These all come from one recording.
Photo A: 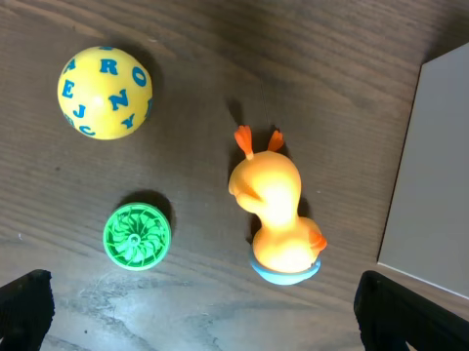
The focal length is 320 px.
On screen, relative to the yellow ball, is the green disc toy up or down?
Down

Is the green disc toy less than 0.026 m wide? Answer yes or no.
No

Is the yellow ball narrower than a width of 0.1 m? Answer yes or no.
Yes

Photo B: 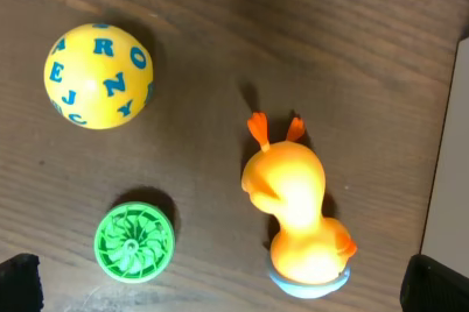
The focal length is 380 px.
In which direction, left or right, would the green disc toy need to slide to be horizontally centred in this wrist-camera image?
Right

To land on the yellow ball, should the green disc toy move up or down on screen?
Up

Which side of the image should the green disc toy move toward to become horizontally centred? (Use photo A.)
Right

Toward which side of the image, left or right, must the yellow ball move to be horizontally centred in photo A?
Right

